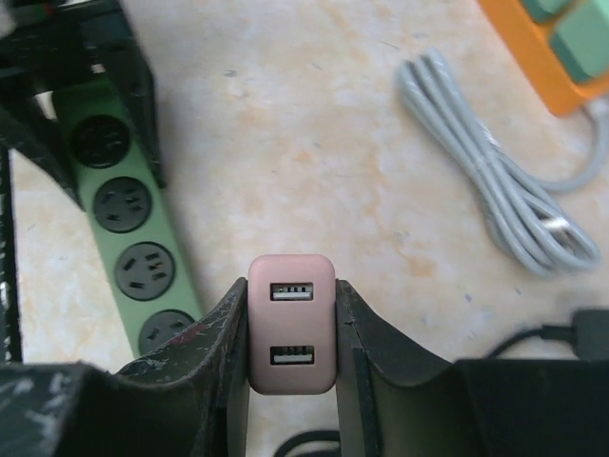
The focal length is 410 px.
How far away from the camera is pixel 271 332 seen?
0.385 feet

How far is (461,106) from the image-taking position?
25.5 centimetres

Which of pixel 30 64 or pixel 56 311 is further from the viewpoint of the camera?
pixel 56 311

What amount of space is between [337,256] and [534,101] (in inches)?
7.35

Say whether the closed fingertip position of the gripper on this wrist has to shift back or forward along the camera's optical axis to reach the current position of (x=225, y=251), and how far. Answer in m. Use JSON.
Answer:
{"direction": "forward", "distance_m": 0.136}

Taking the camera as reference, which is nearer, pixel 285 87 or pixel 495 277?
pixel 495 277

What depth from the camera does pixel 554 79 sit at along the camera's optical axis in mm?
281

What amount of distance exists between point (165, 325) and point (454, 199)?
0.688 ft

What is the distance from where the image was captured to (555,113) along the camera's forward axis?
29.6 centimetres

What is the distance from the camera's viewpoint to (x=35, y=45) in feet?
0.62

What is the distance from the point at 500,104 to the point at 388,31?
0.10 metres

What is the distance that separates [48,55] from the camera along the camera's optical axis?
0.682 feet

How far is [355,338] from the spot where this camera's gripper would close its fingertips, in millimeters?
59

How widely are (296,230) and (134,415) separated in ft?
0.80

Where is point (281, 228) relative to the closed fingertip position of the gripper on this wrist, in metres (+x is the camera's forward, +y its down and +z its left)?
(0.139, -0.021, 0.014)

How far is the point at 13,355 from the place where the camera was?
0.901ft

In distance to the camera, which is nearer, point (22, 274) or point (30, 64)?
point (30, 64)

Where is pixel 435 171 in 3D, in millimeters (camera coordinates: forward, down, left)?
(293, -40, -94)

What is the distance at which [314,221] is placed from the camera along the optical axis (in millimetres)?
288

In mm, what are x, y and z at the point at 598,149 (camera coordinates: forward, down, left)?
(286, -56, -208)

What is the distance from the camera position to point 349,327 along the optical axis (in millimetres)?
99

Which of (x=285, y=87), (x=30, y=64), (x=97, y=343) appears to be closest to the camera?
(x=30, y=64)

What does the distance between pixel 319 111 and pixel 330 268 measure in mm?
203

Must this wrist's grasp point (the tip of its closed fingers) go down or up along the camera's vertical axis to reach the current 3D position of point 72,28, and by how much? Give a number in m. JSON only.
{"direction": "up", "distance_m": 0.112}

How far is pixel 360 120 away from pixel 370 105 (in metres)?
0.01

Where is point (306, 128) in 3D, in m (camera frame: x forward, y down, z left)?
(0.298, -0.072, -0.002)

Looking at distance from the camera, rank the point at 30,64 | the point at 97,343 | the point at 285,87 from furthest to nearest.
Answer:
1. the point at 285,87
2. the point at 97,343
3. the point at 30,64
